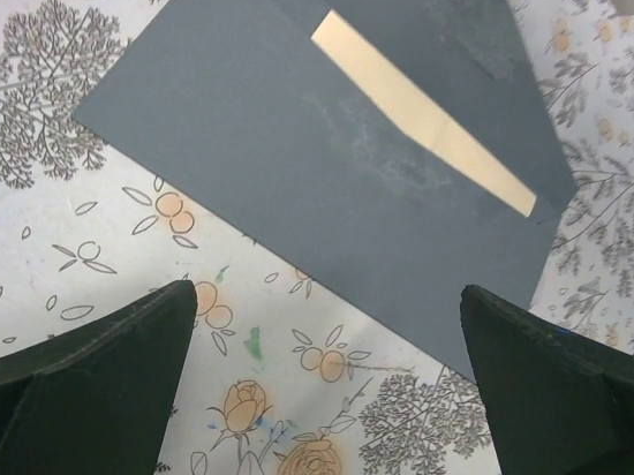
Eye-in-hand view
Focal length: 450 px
The estimate for the length of the letter strip is one hundred forty-six millimetres.
The distance from the camera to the envelope is one hundred eighty-four millimetres.
